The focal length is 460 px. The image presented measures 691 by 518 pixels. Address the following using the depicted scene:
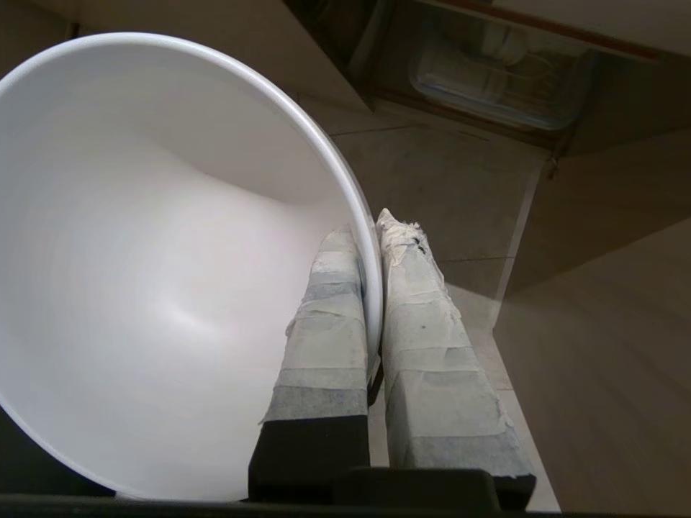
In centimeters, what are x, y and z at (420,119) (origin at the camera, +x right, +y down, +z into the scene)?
(17.7, -33.0, 110.2)

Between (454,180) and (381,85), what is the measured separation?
285mm

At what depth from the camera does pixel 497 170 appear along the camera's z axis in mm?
1120

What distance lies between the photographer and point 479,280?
114.8 centimetres

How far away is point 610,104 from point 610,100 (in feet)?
0.073

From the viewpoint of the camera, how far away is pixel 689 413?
0.339 metres

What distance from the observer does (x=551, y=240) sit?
83.2 cm

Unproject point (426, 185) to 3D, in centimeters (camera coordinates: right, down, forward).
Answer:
(19.8, -18.1, 114.5)

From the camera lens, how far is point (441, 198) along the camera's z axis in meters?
1.141

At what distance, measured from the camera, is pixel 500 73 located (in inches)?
33.33

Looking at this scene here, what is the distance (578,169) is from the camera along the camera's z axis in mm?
795

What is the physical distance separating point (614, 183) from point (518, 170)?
521 mm

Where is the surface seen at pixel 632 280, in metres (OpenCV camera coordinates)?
(0.295, 0.023, 0.482)

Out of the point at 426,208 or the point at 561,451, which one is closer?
the point at 561,451

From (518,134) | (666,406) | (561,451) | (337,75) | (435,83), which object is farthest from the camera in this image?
(518,134)

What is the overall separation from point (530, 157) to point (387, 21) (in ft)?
1.396

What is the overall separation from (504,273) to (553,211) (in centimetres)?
28.9

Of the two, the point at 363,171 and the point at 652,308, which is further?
the point at 363,171

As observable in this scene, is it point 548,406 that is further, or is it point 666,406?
point 548,406

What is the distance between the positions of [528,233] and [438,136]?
0.318 m

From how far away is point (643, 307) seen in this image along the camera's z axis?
17.35 inches

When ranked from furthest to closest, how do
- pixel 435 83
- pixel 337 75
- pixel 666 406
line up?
pixel 435 83 → pixel 337 75 → pixel 666 406

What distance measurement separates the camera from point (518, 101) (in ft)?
2.793
